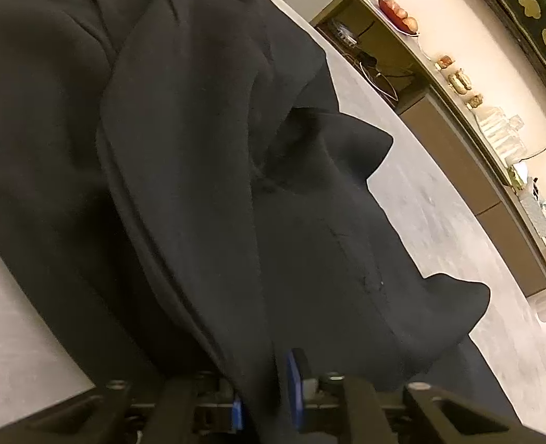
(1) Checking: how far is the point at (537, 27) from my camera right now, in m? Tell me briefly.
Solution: In camera coordinates, the point at (537, 27) has a depth of 1.252 m.
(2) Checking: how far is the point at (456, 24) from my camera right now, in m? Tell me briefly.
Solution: In camera coordinates, the point at (456, 24) has a depth of 1.494 m.
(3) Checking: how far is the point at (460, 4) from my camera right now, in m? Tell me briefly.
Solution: In camera coordinates, the point at (460, 4) has a depth of 1.432 m.
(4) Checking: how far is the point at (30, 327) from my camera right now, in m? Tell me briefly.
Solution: In camera coordinates, the point at (30, 327) has a depth of 0.141 m.
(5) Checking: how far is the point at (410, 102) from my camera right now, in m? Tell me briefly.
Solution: In camera coordinates, the point at (410, 102) has a depth of 1.476 m.
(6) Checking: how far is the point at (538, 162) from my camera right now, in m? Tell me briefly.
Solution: In camera coordinates, the point at (538, 162) has a depth of 1.672 m.
